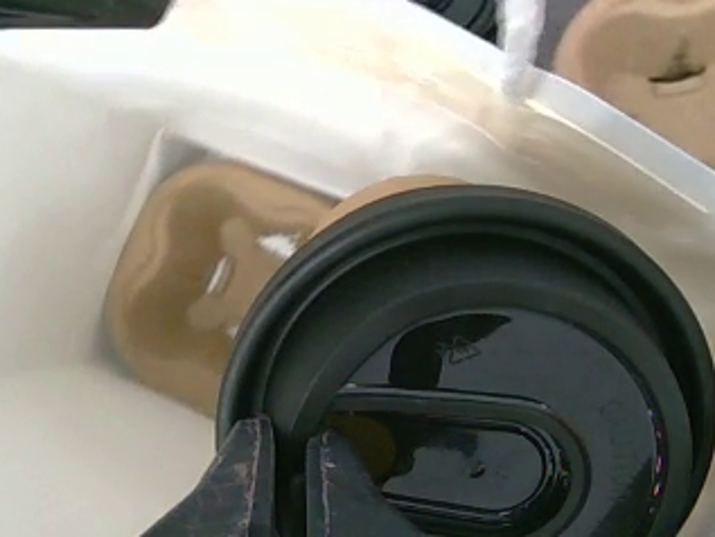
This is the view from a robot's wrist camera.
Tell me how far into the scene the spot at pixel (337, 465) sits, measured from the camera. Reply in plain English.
Roughly 11.6 centimetres.
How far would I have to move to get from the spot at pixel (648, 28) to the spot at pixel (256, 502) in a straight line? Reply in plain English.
Best guess: 29.7 centimetres.
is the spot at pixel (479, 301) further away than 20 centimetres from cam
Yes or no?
no
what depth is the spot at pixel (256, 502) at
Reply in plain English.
I'd say 10.4 centimetres.
